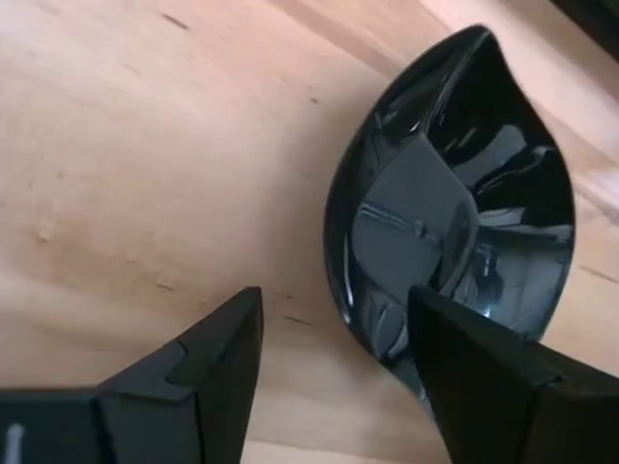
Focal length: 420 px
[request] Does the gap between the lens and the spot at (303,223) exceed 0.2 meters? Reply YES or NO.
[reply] NO
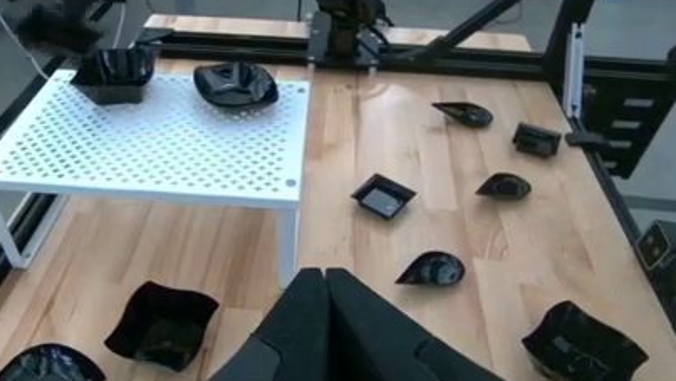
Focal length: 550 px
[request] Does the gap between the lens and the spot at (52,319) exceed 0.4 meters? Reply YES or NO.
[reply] YES
